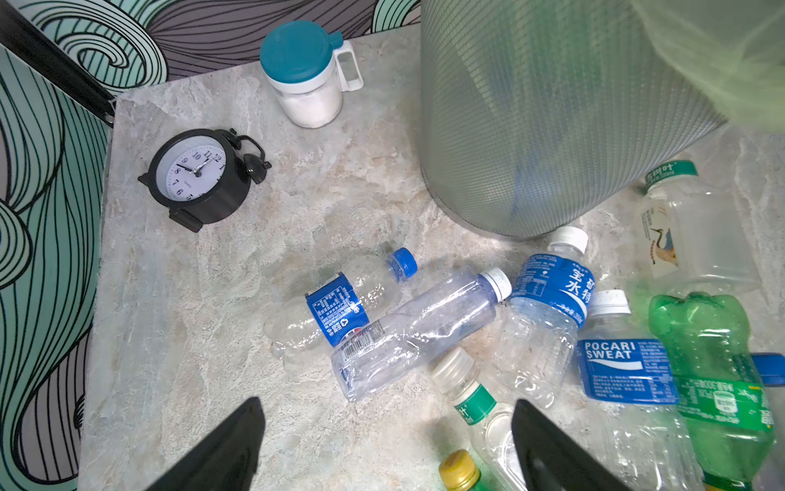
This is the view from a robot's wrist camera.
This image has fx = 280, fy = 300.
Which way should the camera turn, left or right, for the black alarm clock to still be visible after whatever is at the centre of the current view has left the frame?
left

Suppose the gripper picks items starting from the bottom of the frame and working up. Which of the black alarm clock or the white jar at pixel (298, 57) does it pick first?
the black alarm clock

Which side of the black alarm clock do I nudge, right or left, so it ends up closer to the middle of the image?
left

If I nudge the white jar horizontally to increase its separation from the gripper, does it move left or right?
left

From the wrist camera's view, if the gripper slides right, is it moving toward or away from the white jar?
away from

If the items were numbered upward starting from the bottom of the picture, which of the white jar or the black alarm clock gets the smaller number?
the black alarm clock

